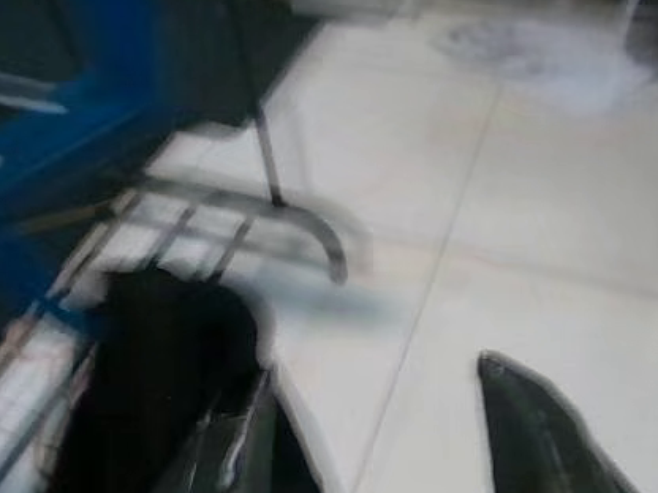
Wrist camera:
The spot at (405,289) is more remote from the camera than the spot at (524,387) by 36.2 inches.
The spot at (138,217) is more remote from the camera than the spot at (461,323) by 8.5 inches.
The spot at (350,282) is more remote from the camera than the spot at (393,476) by 8.7 inches.
Measured from the camera, the spot at (146,199) is 47.4 inches away.
